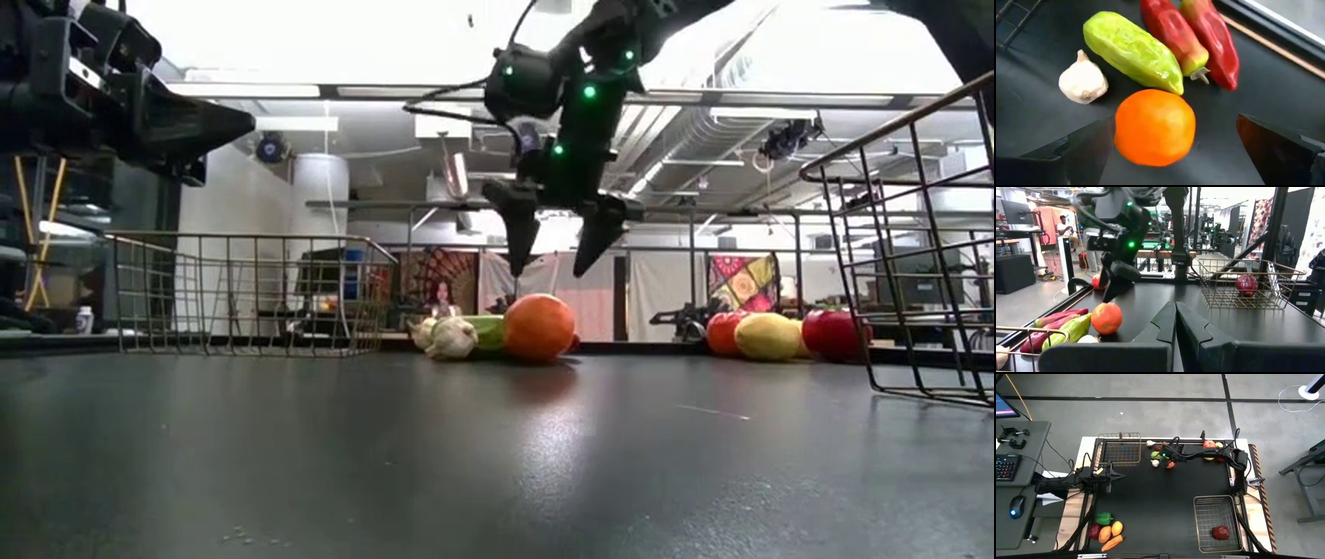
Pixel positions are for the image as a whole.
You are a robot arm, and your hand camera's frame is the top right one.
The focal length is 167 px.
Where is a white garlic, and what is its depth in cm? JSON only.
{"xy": [1084, 81], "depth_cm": 16.4}
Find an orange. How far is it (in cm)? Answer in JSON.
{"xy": [1156, 127], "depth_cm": 13.1}
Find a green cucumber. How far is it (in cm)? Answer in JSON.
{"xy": [1132, 51], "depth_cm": 16.3}
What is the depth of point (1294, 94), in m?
0.218
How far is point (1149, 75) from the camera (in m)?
0.166
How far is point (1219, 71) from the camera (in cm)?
18.6
